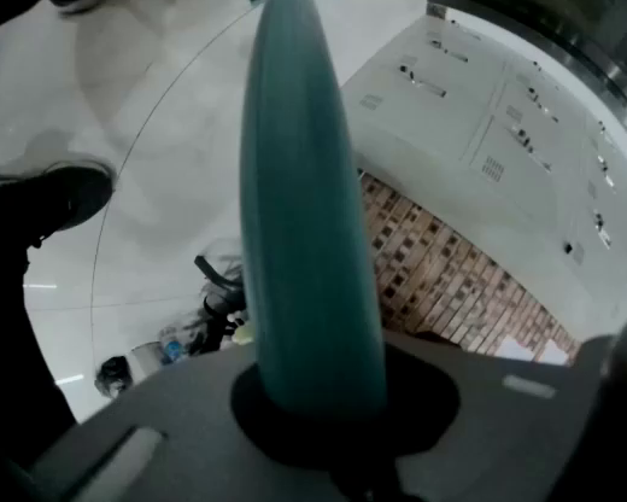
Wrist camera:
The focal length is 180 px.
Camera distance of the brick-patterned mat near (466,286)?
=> 67.0 cm
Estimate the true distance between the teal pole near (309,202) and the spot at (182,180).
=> 42.4 cm
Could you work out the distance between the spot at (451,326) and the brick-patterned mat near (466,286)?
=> 20.1 cm
